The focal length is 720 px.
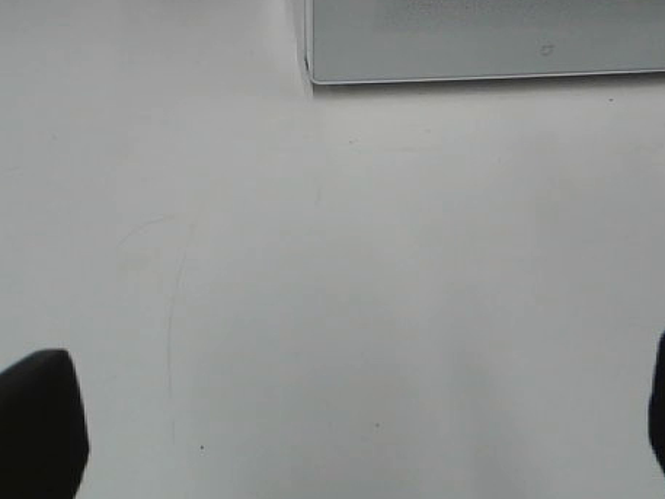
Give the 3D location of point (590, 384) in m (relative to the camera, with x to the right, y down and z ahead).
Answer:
(0.139, 0.073, 0.385)

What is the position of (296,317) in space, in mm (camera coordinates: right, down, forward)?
(-20, 38, 407)

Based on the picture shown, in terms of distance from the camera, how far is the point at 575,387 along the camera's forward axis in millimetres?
383

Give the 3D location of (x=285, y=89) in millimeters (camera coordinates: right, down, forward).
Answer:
(-34, -118, 530)

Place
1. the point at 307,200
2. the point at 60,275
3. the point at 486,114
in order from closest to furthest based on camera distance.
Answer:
the point at 60,275 < the point at 307,200 < the point at 486,114

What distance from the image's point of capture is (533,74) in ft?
1.696

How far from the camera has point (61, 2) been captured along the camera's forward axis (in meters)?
0.588

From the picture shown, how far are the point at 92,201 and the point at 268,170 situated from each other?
111 mm

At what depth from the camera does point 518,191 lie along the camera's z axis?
470 mm

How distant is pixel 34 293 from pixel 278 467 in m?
0.173

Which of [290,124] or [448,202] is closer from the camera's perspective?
[448,202]

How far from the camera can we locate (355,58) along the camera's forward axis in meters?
0.485

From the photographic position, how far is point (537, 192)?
0.469 m

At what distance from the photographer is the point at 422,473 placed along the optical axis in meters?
0.353

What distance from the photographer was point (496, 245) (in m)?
0.440

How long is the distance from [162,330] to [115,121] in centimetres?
17.7

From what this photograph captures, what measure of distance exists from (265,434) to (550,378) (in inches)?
6.07

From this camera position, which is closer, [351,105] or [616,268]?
[616,268]

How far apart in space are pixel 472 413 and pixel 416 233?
4.81 inches

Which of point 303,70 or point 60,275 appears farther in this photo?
point 303,70

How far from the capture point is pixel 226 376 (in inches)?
15.11

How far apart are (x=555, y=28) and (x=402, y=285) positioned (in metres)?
0.215

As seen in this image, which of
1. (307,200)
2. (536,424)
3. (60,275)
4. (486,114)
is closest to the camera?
(536,424)
